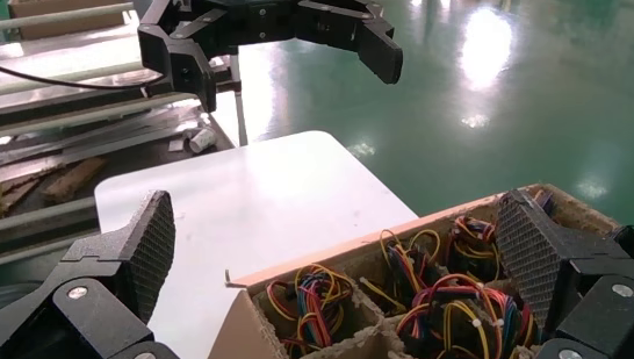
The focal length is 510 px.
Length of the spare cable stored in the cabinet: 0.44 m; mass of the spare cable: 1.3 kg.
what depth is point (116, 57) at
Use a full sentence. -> The image puts point (116, 57) at a depth of 5.0 ft.
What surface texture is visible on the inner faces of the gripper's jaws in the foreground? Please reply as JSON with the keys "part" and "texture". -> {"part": "inner faces of the gripper jaws", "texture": "fine raised grid or cross-hatched"}
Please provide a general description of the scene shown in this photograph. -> The gripper's two dark jaws frame a white tabletop and an open cardboard box with compartments holding bundles of multicoloured wires. Another black mechanical arm extends across the top of the view. Behind it are a shiny green floor and, on the left, a rack holding assorted materials.
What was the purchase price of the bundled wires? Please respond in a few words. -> The photo cannot show that.
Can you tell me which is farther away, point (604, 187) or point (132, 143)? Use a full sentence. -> Comparing point (604, 187) with point (132, 143), the object at greater depth is point (604, 187).
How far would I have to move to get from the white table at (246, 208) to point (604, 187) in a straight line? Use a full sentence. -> The 3D distance between the white table at (246, 208) and point (604, 187) comes to 6.2 ft.
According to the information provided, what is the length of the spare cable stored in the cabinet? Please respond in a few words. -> 0.44 m
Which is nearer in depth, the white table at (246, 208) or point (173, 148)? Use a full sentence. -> Comparing the white table at (246, 208) and point (173, 148), the smaller distance from the camera belongs to the white table at (246, 208).
